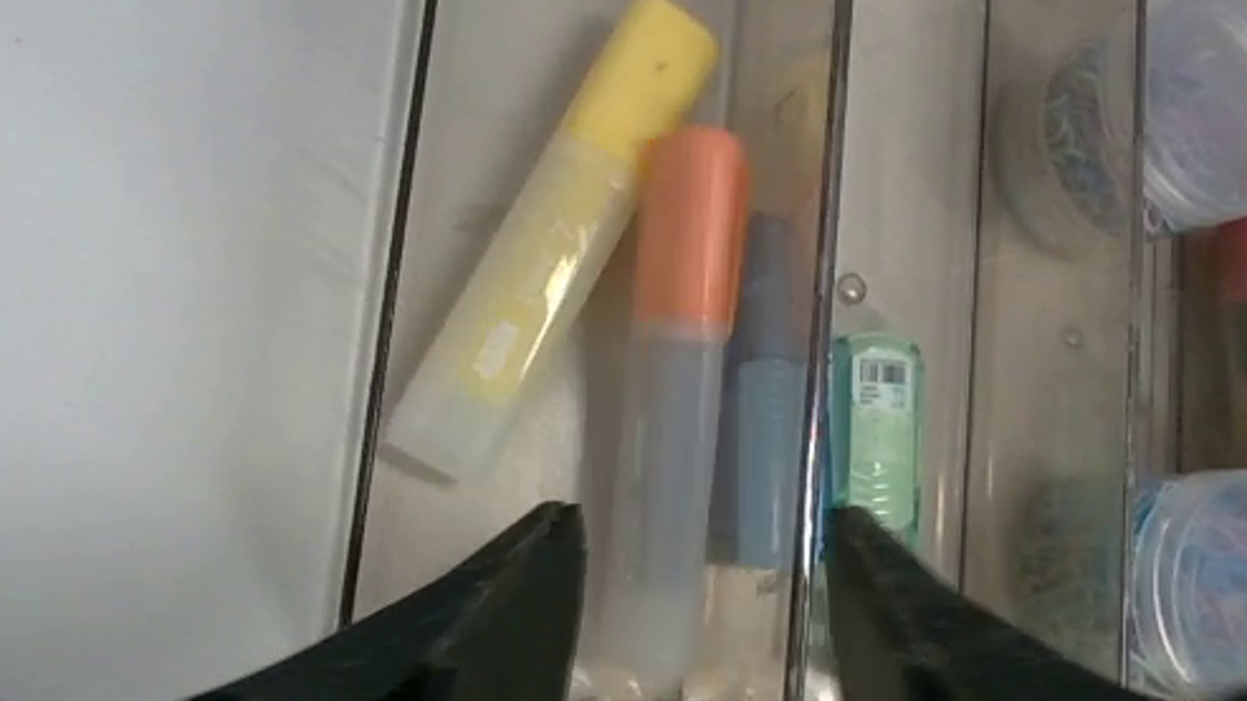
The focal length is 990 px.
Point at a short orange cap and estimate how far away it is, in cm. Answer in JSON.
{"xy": [696, 175], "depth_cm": 22.4}
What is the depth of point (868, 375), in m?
0.243
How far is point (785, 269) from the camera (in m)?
0.217
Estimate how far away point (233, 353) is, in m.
0.202
